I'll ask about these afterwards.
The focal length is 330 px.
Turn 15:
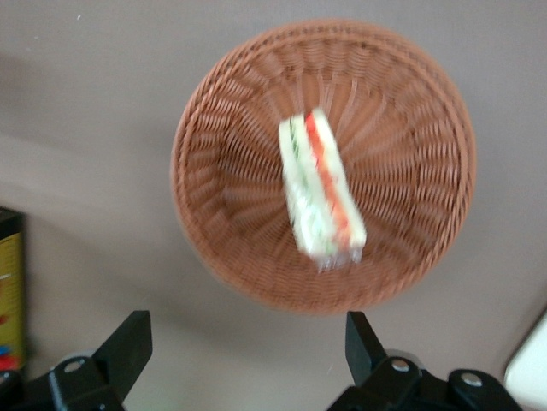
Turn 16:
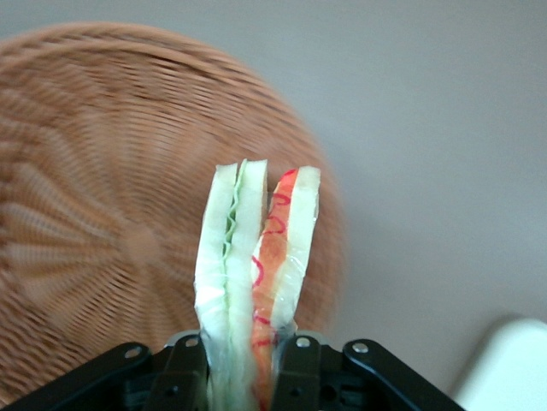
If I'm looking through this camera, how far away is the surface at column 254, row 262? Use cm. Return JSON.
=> {"estimate_cm": 12.7}
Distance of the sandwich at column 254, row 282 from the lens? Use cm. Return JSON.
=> {"estimate_cm": 12.4}
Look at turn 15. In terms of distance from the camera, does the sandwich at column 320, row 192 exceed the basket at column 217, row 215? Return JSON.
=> {"estimate": false}
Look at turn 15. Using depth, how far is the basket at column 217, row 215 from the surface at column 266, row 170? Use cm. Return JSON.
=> {"estimate_cm": 7.5}
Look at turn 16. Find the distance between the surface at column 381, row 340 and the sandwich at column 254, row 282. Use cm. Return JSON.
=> {"estimate_cm": 22.8}
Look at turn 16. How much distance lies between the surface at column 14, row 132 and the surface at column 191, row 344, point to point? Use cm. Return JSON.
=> {"estimate_cm": 22.7}
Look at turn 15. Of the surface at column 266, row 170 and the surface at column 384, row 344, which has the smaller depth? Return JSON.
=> {"estimate": "surface at column 266, row 170"}
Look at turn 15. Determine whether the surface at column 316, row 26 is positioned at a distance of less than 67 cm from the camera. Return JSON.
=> {"estimate": true}
